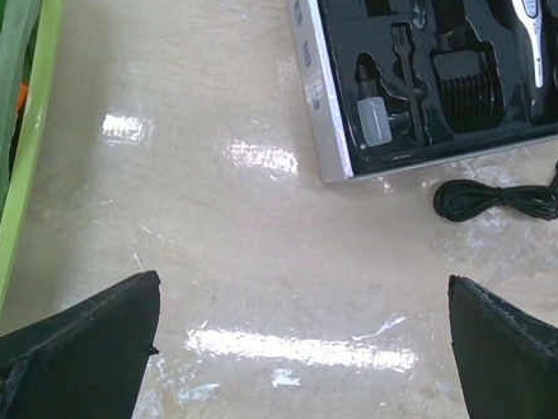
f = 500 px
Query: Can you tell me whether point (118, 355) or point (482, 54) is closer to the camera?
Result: Point (118, 355).
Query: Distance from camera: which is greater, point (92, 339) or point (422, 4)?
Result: Point (422, 4).
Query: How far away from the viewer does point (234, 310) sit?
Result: 36.0 centimetres.
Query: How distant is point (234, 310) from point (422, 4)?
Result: 26.8 centimetres.
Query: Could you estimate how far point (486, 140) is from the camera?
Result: 33.4 centimetres.
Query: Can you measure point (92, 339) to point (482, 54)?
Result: 33.2 centimetres.
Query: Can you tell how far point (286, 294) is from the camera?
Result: 36.6 centimetres.
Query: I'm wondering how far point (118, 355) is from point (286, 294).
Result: 24.9 centimetres.
